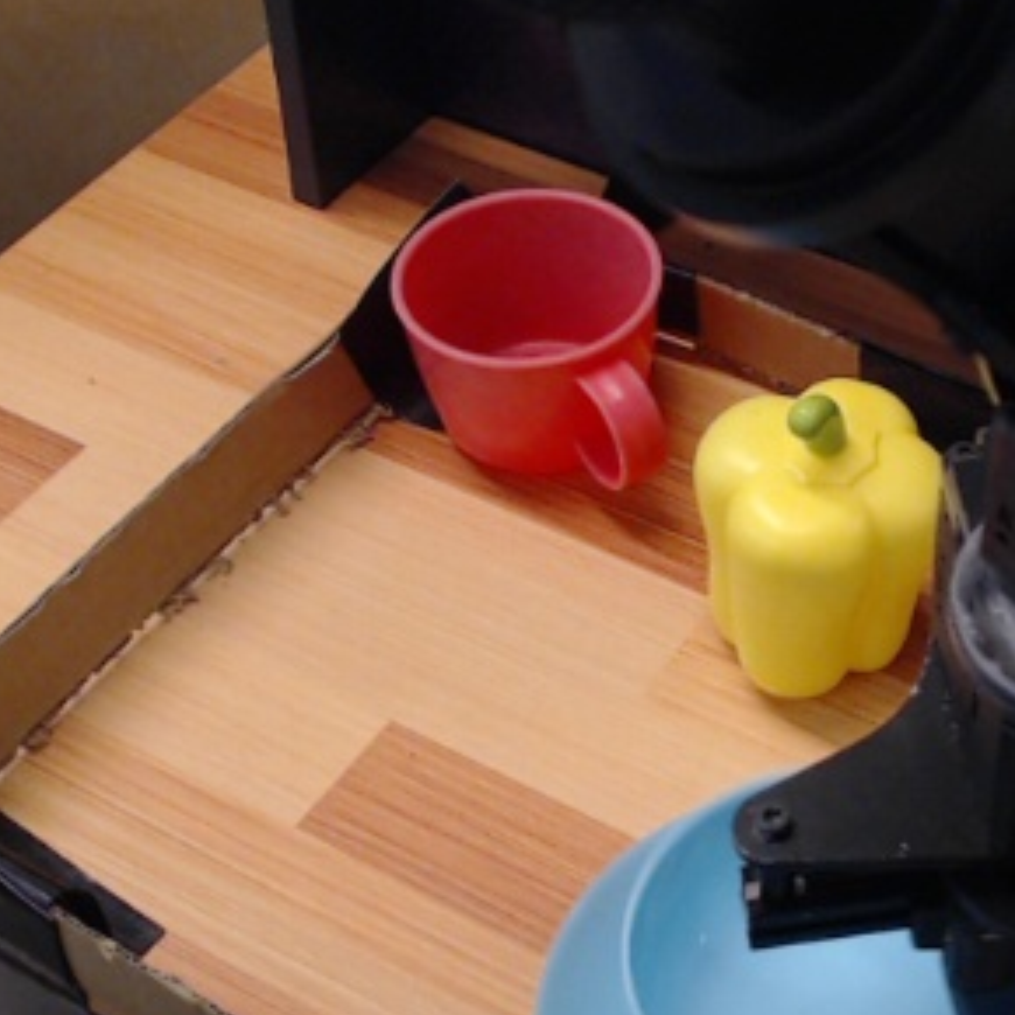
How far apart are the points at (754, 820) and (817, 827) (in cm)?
1.0
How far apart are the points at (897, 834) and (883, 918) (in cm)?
2.5
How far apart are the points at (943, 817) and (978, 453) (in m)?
0.055
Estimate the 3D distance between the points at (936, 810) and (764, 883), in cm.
3.0
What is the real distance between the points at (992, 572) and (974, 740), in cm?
3.8
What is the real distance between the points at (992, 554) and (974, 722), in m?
0.038
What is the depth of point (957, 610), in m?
0.289
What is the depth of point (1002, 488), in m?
0.275
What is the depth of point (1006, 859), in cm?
31.8
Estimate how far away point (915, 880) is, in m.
0.335
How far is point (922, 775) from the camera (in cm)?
32.6
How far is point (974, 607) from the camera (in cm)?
28.9
